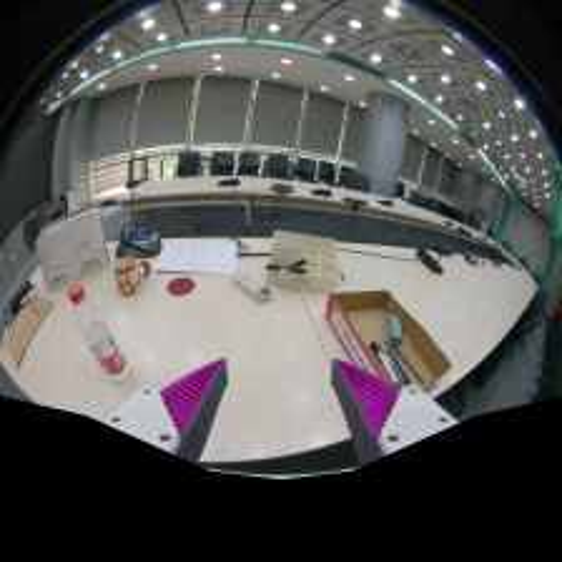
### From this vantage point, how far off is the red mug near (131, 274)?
516mm

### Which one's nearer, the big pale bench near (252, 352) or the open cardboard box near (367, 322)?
the big pale bench

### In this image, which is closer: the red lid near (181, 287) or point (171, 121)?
the red lid near (181, 287)

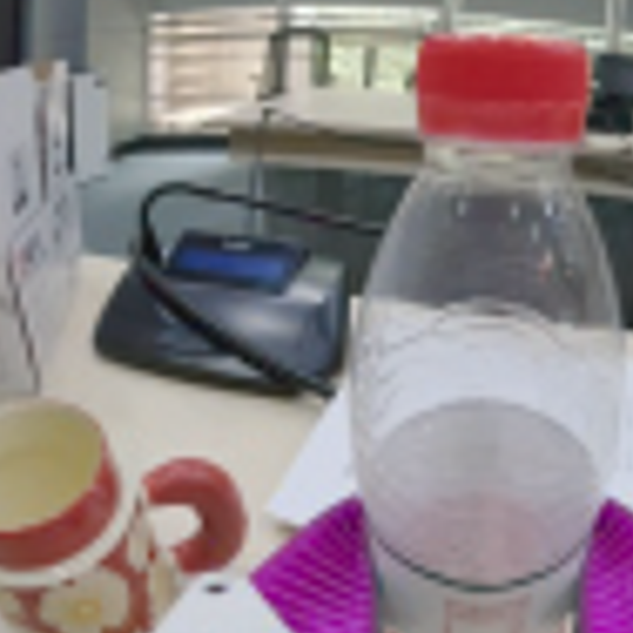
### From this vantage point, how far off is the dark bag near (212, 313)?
428mm

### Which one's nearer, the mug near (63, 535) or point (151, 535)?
the mug near (63, 535)

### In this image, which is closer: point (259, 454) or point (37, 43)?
point (259, 454)

